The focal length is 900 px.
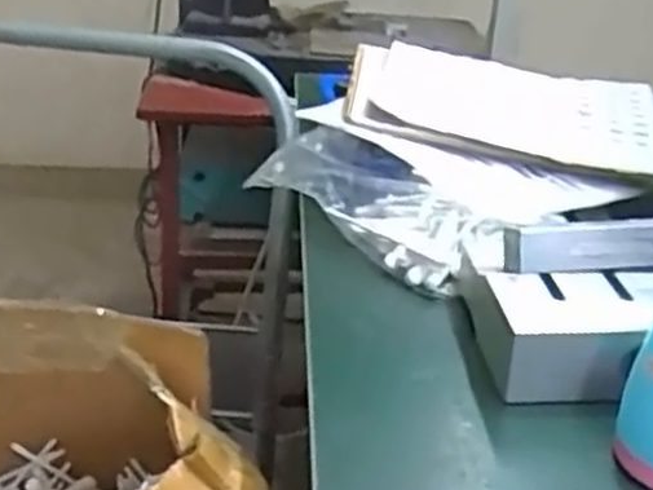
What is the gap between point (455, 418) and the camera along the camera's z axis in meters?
0.63

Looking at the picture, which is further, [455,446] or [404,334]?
[404,334]

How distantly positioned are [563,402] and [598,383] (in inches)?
1.11

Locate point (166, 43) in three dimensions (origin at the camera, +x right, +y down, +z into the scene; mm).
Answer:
(-188, -238, 1069)

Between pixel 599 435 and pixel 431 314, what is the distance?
0.19m

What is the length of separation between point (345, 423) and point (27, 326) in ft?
1.12

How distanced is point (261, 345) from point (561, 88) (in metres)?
0.47

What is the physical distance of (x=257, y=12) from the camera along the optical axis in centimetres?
156.8

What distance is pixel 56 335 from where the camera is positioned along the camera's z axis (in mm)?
824

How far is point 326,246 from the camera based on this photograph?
2.734 ft

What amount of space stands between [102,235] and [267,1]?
3.297 feet

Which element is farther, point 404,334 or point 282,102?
point 282,102

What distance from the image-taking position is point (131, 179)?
2.34m

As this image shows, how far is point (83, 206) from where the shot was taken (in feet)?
7.84

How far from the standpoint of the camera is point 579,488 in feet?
1.83

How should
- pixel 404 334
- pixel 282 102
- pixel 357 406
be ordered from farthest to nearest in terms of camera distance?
pixel 282 102
pixel 404 334
pixel 357 406

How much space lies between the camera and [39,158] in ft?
7.96

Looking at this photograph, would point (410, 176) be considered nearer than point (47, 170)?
Yes

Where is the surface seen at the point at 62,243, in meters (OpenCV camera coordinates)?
(-0.681, -0.005, 2.389)

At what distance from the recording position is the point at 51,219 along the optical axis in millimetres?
2410

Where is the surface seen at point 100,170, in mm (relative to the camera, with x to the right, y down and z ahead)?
(-582, -194, 2365)

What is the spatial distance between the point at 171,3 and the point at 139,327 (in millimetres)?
972

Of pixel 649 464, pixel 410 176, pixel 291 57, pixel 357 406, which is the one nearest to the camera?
pixel 649 464
